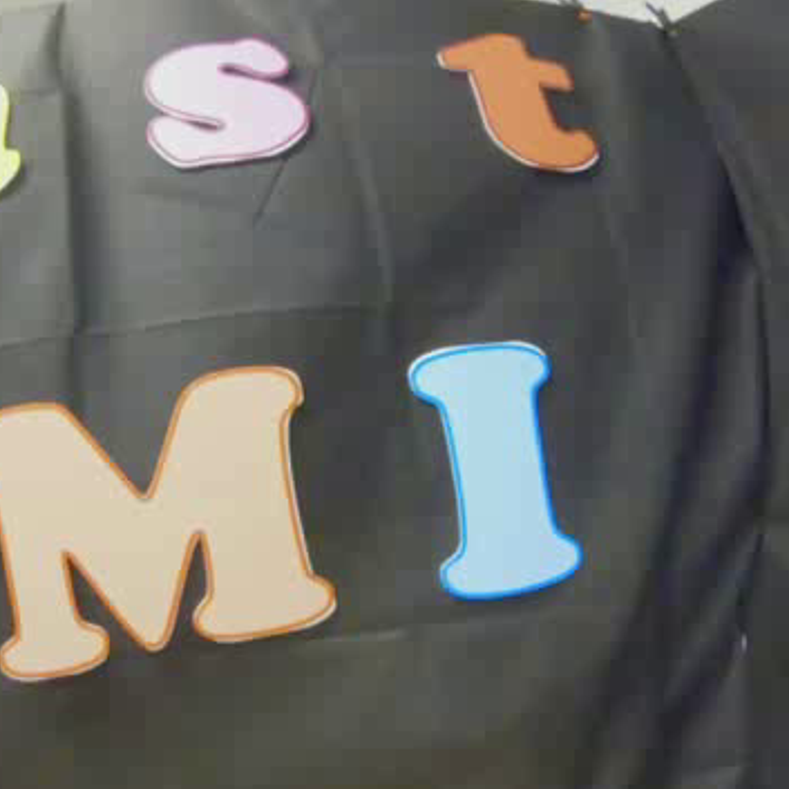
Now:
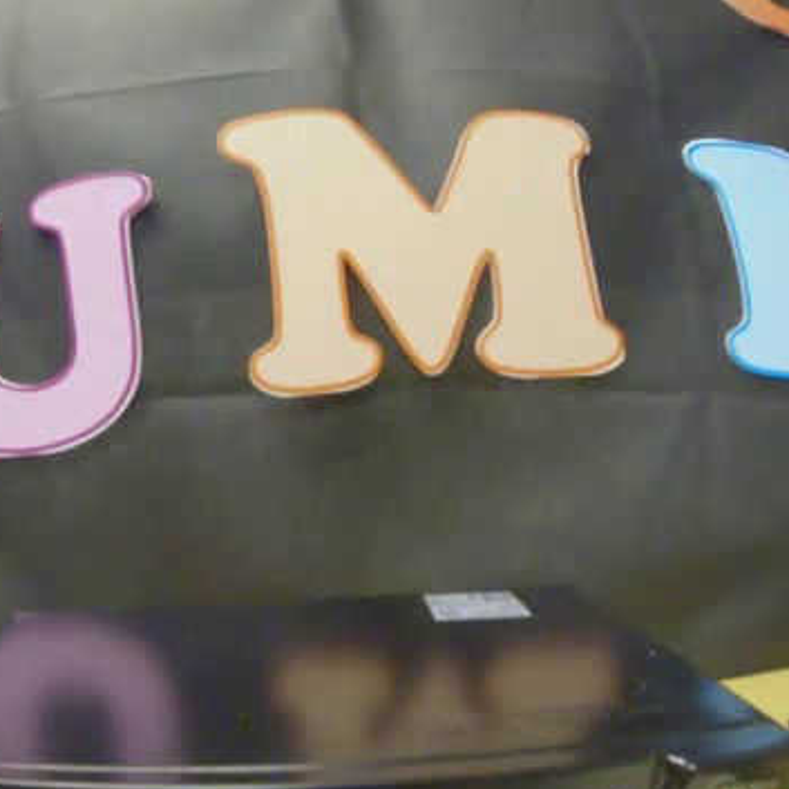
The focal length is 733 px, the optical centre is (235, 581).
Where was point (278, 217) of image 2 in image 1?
[6, 524]
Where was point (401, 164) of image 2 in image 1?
[114, 452]
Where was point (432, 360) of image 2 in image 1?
[153, 639]
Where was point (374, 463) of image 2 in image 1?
[119, 722]
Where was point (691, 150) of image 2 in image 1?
[417, 369]
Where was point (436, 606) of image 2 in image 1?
out of view
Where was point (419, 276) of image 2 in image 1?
[134, 565]
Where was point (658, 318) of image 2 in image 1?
[374, 555]
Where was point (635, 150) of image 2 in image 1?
[357, 380]
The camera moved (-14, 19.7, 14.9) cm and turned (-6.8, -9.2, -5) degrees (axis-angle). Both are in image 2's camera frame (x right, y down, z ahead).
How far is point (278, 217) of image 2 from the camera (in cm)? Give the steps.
In image 1: (6, 524)
Lens distortion: too large to triangulate
Estimated depth ≈ 59.5 cm
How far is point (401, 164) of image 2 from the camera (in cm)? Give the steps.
In image 1: (114, 452)
Lens distortion: too large to triangulate
Estimated depth ≈ 57.3 cm
